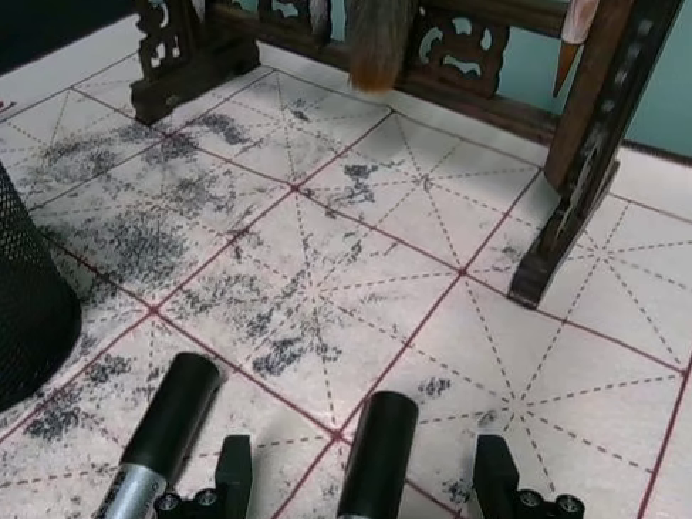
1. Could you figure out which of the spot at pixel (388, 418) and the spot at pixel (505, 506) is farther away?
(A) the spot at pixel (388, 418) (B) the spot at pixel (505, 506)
(A)
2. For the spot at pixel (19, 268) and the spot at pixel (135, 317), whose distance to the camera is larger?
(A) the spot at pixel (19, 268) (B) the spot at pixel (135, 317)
(B)
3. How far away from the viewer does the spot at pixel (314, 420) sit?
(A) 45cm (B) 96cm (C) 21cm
(C)
